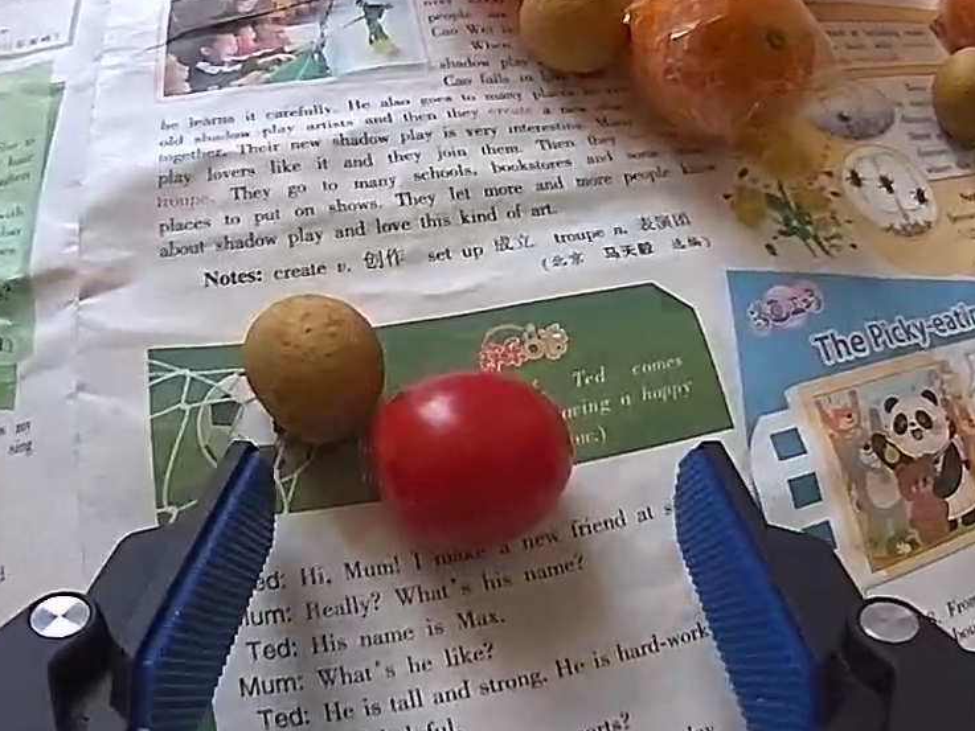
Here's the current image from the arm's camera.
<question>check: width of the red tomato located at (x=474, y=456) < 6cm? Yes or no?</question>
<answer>Yes</answer>
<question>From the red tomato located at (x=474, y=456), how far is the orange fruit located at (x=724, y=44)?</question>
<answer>It comes to 0.093m.</answer>
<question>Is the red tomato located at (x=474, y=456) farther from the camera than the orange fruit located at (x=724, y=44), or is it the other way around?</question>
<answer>The orange fruit.</answer>
